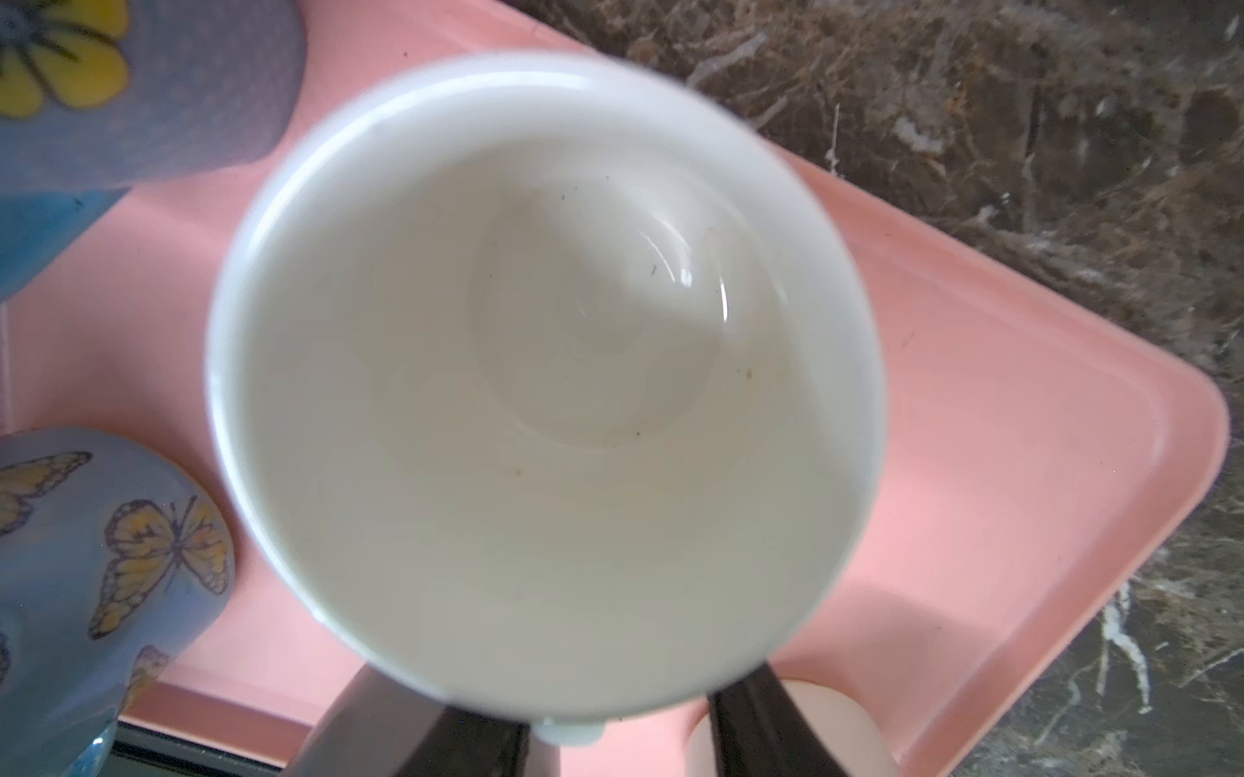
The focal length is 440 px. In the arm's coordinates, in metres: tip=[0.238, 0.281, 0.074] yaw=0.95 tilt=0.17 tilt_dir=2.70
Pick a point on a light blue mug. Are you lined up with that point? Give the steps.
Light blue mug: at (114, 535)
Spot straight below the gripper: (621, 485)
Offset right in the image: about -0.143 m
Offset up in the image: about 0.001 m
Image right, in the arm's axes = (cos(yaw), sin(yaw)) = (cos(0.95), sin(0.95)) = (0.582, 0.813)
Image up, in the arm's axes = (-sin(yaw), cos(yaw)) = (-0.813, 0.582)
Move = offset right * image right + offset up * image up = -0.143 * (0.582, 0.813) + 0.001 * (-0.813, 0.582) = (-0.084, -0.116) m
New position = tip + move = (0.238, 0.281) + (-0.084, -0.116) = (0.154, 0.165) m
Length of the move = sqrt((-0.084)^2 + (-0.116)^2) = 0.143 m
Lined up (within 0.02 m)? 0.143 >= 0.02, so no
